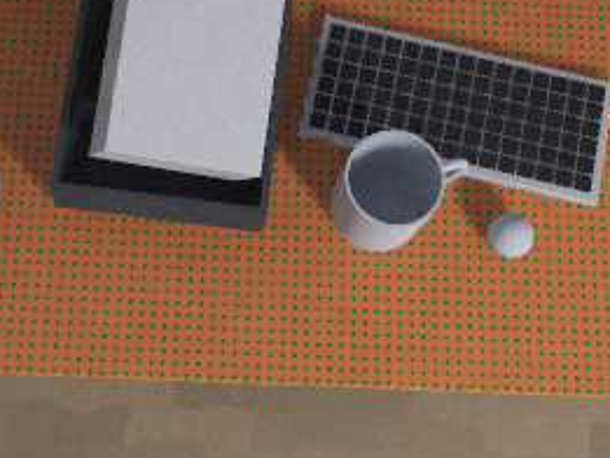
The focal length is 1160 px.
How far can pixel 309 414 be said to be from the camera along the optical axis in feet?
5.904

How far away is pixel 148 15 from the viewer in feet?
3.246

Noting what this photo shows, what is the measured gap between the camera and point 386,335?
1118 mm

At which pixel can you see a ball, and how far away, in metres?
(510, 234), 1.106 metres

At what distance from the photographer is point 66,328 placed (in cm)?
109.1

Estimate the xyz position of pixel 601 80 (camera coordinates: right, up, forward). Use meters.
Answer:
(0.299, 0.150, 1.176)

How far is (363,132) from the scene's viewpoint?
113.8 cm

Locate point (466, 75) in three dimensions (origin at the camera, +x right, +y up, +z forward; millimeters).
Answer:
(161, 153, 1160)

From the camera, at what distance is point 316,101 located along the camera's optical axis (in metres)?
1.140

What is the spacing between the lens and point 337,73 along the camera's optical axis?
1.151 metres

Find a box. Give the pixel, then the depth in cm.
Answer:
[190,61], 100.2 cm

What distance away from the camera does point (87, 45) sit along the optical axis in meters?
1.114
